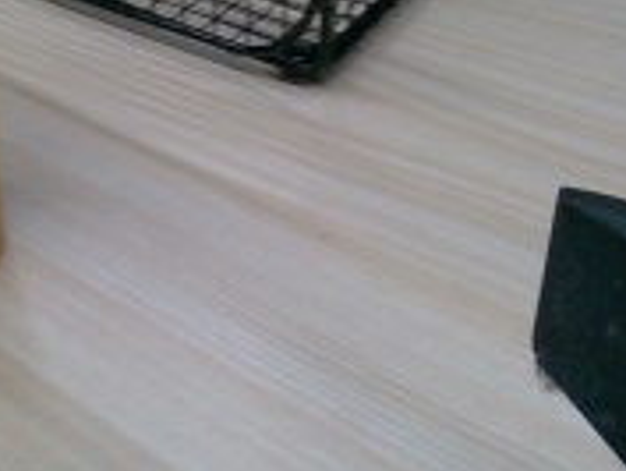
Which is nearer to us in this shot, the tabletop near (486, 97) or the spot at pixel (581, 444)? spot at pixel (581, 444)
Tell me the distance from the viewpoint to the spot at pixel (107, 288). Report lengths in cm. 19.5
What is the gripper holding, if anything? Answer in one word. Nothing
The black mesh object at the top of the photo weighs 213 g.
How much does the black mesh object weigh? The black mesh object weighs 213 g.
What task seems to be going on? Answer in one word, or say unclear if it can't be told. Unclear
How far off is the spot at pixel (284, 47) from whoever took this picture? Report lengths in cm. 25.1
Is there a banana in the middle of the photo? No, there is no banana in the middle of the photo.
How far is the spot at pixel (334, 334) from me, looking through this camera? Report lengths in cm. 19.3
